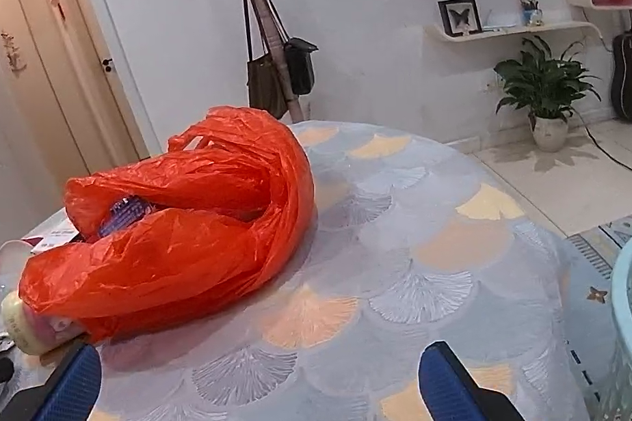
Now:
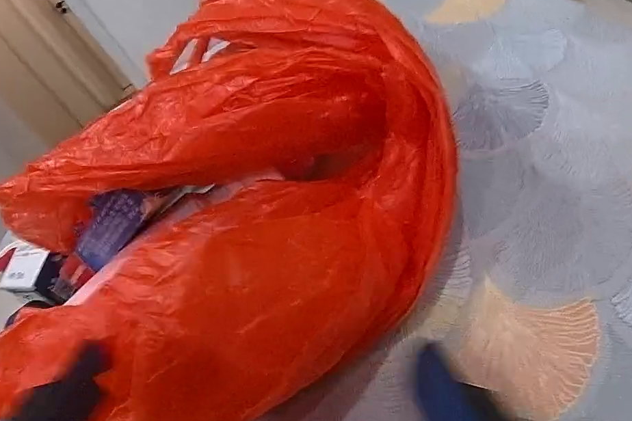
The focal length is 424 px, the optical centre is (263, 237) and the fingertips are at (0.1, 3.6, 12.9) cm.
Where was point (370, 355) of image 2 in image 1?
[233, 307]
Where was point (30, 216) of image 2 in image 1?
[84, 201]
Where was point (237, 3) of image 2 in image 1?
[224, 122]
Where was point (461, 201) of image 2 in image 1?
[308, 249]
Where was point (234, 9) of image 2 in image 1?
[221, 125]
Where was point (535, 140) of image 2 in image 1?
[366, 225]
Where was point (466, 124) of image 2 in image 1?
[333, 214]
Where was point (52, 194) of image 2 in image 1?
[105, 189]
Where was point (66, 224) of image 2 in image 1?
[99, 207]
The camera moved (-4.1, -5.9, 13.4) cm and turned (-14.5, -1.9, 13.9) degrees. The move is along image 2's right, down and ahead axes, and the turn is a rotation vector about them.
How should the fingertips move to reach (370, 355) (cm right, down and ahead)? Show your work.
In image 1: (233, 307)
Lens distortion: small
Corrected for the turn = (233, 307) rotated by (14.5, 1.9, -13.9) degrees = (252, 203)
Disparity in y = 203 - 355 = -152 px
Pixels from centre = 203 - 237 = -34 px
Depth = (focal length * move down - pixels from centre * move ahead) / disparity = (424 * (-5.9) - (-34) * 13.4) / (-152) = (-2501.6 - (-455.6)) / (-152) = -2046 / (-152) = 13.5 cm
Right of the camera ≈ 3.5 cm
Down from the camera ≈ 4.0 cm
From the fingertips = (right, down, depth) - fingertips = (3.5, 4.0, 13.5) - (0.1, 3.6, 12.9) = (3.4, 0.4, 0.6) cm
Between the fingers? maybe
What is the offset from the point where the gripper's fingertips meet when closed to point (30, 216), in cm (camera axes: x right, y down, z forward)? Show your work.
In image 1: (84, 201)
Lens distortion: large, but it has little effect on this depth
Corrected for the turn = (84, 201) rotated by (14.5, 1.9, -13.9) degrees = (77, 136)
Disparity in y = 136 - 216 = -80 px
Pixels from centre = 136 - 237 = -101 px
Depth = (focal length * move down - pixels from centre * move ahead) / disparity = (424 * (-5.9) - (-101) * 13.4) / (-80) = (-2501.6 - (-1353.4)) / (-80) = -1148.2 / (-80) = 14.4 cm
Right of the camera ≈ -8.9 cm
Down from the camera ≈ -0.8 cm
From the fingertips = (right, down, depth) - fingertips = (-8.9, -0.8, 14.4) - (0.1, 3.6, 12.9) = (-9.0, -4.4, 1.5) cm
Between the fingers? no
